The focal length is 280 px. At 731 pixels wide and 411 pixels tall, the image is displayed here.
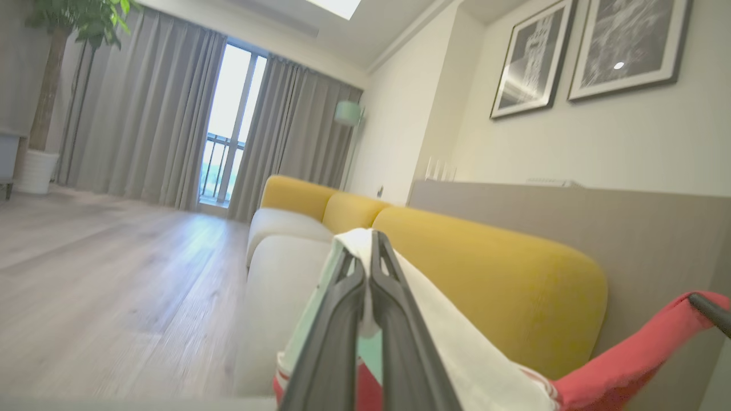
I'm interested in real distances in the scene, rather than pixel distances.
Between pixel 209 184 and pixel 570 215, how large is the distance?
3.53 metres

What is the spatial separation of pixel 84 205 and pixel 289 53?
2.53 m

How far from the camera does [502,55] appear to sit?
70.07 inches

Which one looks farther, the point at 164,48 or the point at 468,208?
the point at 164,48

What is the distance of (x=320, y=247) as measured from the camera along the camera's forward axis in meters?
1.40

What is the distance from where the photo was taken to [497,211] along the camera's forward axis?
4.077 ft

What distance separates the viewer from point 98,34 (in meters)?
2.07

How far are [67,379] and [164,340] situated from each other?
28.1cm

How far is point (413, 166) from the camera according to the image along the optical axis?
1998mm

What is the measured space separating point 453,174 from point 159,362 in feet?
6.15

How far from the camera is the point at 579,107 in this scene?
4.097ft

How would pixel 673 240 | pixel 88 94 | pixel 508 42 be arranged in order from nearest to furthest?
1. pixel 673 240
2. pixel 508 42
3. pixel 88 94

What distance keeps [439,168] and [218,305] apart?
5.158 feet

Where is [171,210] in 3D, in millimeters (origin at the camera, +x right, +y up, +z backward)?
(-2029, 80, -2863)

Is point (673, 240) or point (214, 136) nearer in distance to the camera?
point (673, 240)

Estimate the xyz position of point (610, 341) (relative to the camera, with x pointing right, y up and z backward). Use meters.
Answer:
(0.687, -0.345, -0.753)

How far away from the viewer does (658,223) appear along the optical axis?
2.364 feet

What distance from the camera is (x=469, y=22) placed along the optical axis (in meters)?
1.94

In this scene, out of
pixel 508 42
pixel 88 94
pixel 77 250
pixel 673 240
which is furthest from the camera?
pixel 88 94

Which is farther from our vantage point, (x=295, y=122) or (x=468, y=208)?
(x=295, y=122)

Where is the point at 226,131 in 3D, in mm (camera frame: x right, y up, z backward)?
(-1668, 1043, -3309)

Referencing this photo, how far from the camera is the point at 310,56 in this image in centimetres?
328.8

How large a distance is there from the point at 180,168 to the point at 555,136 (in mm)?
3454
